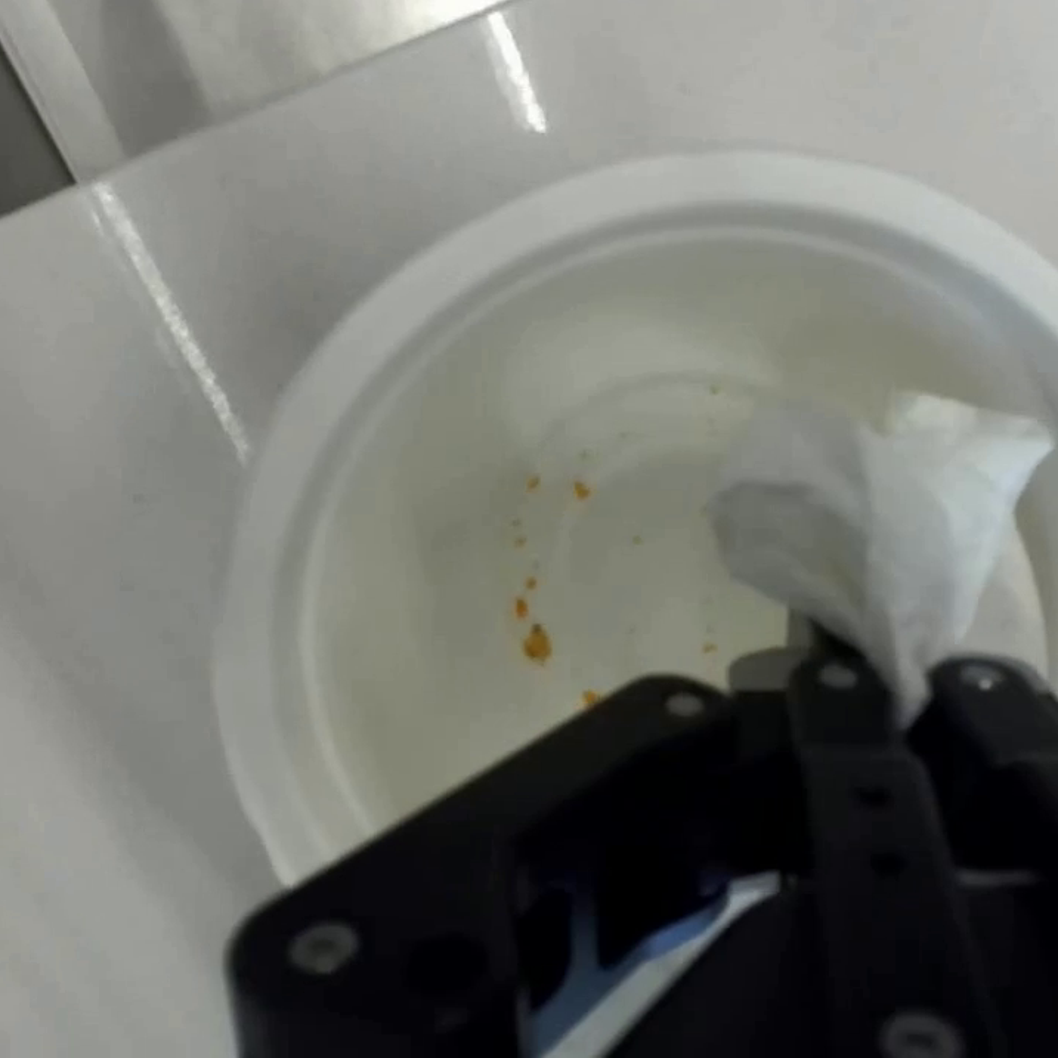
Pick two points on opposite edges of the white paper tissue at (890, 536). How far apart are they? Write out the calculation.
Physical size ~ 3.8 cm
Edges: (727, 462), (986, 580)
Apparent size = sqrt((986 - 727)**2 + (580 - 462)**2) = 285 px
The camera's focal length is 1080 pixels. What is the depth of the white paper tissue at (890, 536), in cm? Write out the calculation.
Depth = focal length * physical size / apparent size = 1080 * 3.8 / 285 = 14.4 cm
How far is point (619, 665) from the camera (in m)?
0.224
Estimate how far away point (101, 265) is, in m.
0.195
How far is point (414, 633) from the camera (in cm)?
20.7
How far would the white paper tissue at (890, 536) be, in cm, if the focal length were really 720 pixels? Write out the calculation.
Depth = focal length * physical size / apparent size = 720 * 3.8 / 285 = 9.6 cm
